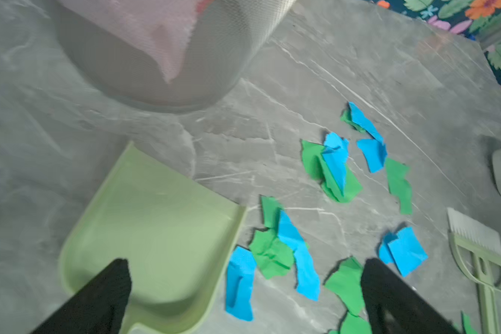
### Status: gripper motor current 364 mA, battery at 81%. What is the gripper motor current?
364 mA

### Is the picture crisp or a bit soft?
A bit soft and blurry.

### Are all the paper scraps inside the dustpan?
No, they're on the surface.

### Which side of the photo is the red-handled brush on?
The brush is on the right side, but its handle is pale green, not red.

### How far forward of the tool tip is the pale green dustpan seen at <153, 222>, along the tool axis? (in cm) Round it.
11

